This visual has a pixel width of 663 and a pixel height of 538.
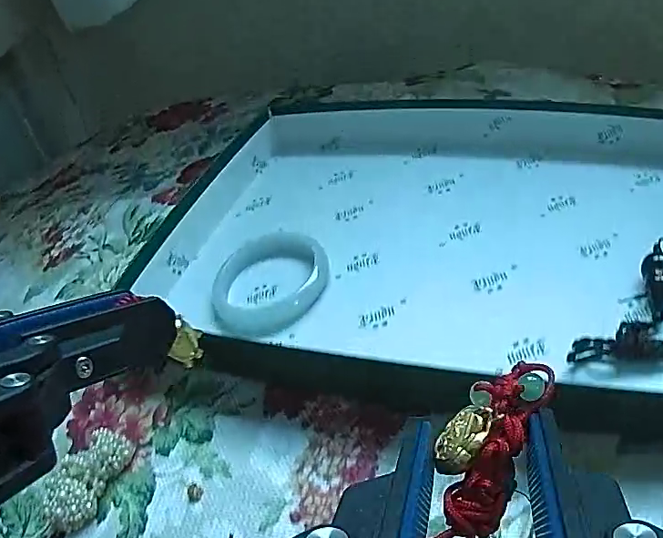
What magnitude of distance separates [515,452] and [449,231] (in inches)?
8.36

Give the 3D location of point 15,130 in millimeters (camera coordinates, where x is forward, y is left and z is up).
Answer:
(762, 511, 213)

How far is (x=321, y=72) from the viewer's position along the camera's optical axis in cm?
61.0

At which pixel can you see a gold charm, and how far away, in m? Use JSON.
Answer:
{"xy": [474, 441], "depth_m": 0.111}

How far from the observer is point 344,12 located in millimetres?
554

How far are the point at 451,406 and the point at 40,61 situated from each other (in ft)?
2.69

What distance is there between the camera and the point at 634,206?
0.28m

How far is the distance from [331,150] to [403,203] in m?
0.10

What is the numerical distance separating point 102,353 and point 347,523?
8.7 centimetres

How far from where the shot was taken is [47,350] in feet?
0.40

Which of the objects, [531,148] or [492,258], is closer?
[492,258]

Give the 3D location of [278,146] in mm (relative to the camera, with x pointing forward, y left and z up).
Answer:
(432, 44, 95)

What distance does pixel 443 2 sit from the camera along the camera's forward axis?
51.0cm

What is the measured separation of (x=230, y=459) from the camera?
0.24 metres

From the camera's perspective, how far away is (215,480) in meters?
0.24

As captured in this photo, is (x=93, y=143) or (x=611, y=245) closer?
(x=611, y=245)

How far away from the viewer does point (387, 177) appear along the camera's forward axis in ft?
1.20

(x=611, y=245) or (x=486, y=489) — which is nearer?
(x=486, y=489)
